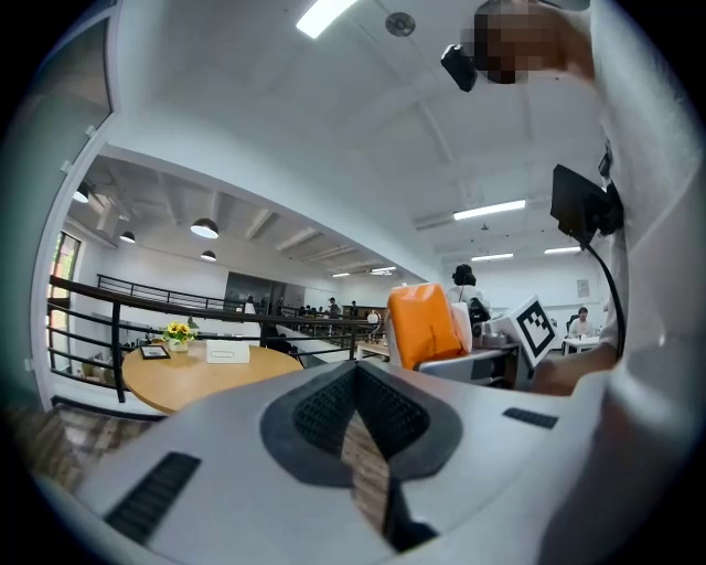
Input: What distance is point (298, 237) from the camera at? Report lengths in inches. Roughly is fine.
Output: Around 207 in.
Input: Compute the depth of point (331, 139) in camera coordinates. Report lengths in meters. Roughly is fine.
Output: Estimated at 2.11 m.
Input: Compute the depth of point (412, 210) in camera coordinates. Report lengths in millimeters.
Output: 3496 mm, roughly.
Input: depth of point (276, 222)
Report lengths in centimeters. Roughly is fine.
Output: About 460 cm from the camera.
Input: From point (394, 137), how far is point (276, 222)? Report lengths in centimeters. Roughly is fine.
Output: About 395 cm, straight-line.
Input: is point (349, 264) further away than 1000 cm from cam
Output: No.
